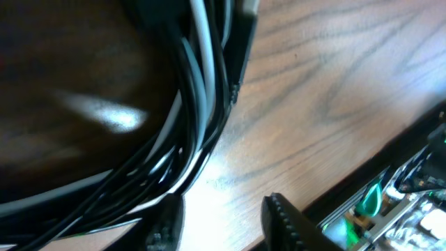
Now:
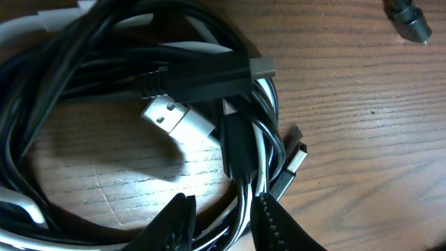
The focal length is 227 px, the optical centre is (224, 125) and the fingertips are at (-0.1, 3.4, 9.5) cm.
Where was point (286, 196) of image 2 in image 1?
[257, 81]
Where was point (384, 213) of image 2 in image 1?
[369, 92]
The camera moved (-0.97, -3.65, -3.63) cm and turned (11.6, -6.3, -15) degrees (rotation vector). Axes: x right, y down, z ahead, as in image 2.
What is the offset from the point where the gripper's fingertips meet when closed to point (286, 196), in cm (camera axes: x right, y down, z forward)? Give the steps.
In image 1: (257, 81)
Lens distortion: small
Corrected for the turn = (257, 81) rotated by (-11.6, 6.3, 15) degrees = (287, 140)
Parallax in y = 140 - 196 = -56 px
Pixels from centre = 140 - 125 = 15 px
Depth = (focal length * move down - pixels from centre * move ahead) / parallax = (227 * (-3.65) - 15 * (-3.63)) / (-56) = (-828.55 - (-54.45)) / (-56) = -774.1 / (-56) = 13.8 cm
Right of the camera = (x - centre x) * depth / focal length = (286 - 224) * 13.8 / 227 = 3.8 cm
Down from the camera = (y - centre y) * depth / focal length = (196 - 125) * 13.8 / 227 = 4.3 cm
From the fingertips = (right, down, depth) - fingertips = (3.8, 4.3, 13.8) - (-0.1, 3.4, 9.5) = (3.9, 0.9, 4.3) cm
Between the fingers? no
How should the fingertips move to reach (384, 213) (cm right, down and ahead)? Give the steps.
In image 1: (369, 92)
Lens distortion: small
Corrected for the turn = (369, 92) rotated by (-11.6, 6.3, 15) degrees = (406, 183)
Parallax in y = 183 - 213 = -30 px
Pixels from centre = 183 - 125 = 58 px
Depth = (focal length * move down - pixels from centre * move ahead) / parallax = (227 * (-3.65) - 58 * (-3.63)) / (-30) = (-828.55 - (-210.54)) / (-30) = -618.01 / (-30) = 20.6 cm
Right of the camera: about 14.7 cm
Down from the camera: about 8.0 cm
From the fingertips = (right, down, depth) - fingertips = (14.7, 8.0, 20.6) - (-0.1, 3.4, 9.5) = (14.8, 4.6, 11.1) cm
Between the fingers? no
